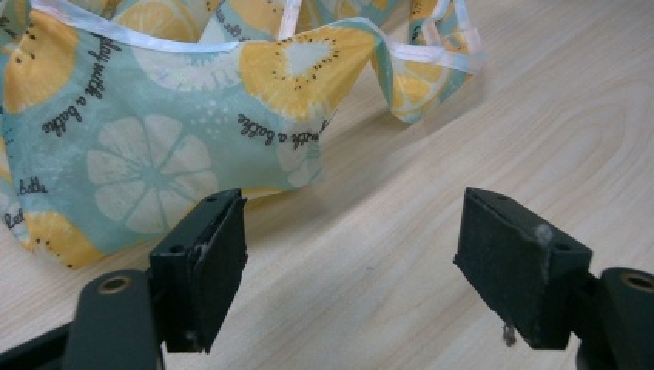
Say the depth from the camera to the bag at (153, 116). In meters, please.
Roughly 0.107m from the viewpoint.
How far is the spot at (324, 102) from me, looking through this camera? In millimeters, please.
The depth is 112mm.
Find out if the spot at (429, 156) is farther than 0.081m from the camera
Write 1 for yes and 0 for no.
1
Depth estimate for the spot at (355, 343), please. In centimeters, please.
The depth is 12.0cm.
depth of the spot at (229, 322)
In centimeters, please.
Maybe 12.4cm.
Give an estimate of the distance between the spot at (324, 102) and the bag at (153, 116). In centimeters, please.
Estimated: 5.5cm.
